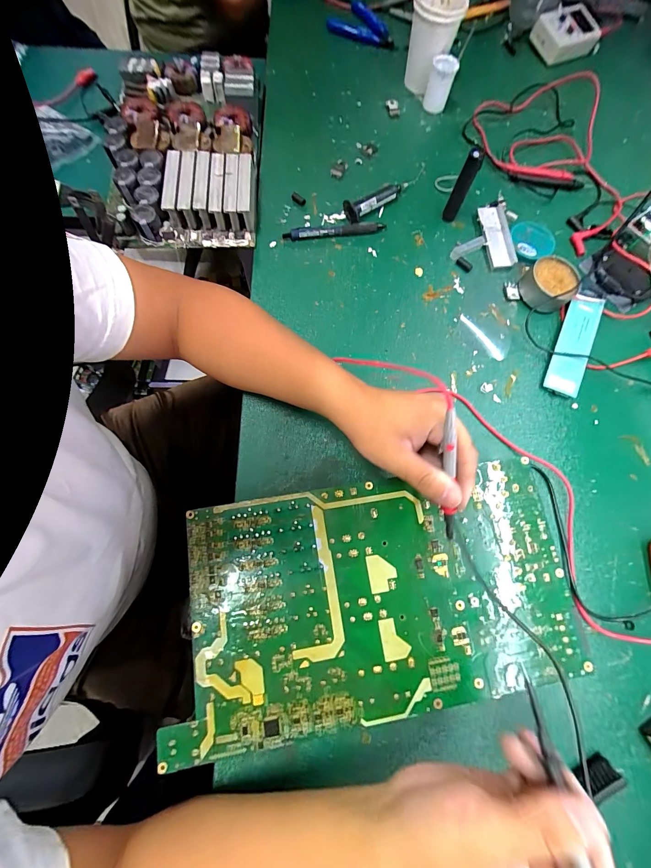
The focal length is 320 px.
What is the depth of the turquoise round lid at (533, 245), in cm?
44.2
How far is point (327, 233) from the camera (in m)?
0.427
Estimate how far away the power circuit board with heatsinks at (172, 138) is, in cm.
44.8
